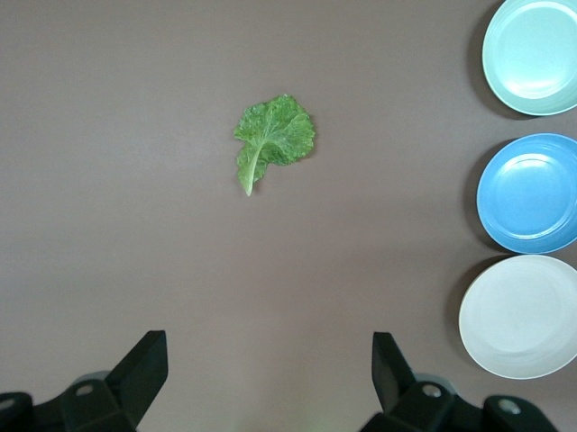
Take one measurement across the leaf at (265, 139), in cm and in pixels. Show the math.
True size ≈ 14.0 cm
Opposite edges: (236, 160), (305, 111)
Size in the image = √((305 - 236)² + (160 - 111)²) = 85 px
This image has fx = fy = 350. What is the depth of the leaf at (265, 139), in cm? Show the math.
Distance from the camera = focal length × true size / size in the image = 350 × 14.0 / 85 = 57.6 cm
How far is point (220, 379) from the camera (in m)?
0.655
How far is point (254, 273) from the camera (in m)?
0.623
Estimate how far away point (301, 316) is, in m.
0.632
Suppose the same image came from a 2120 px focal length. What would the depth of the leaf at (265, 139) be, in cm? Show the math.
Distance from the camera = focal length × true size / size in the image = 2120 × 14.0 / 85 = 349.2 cm
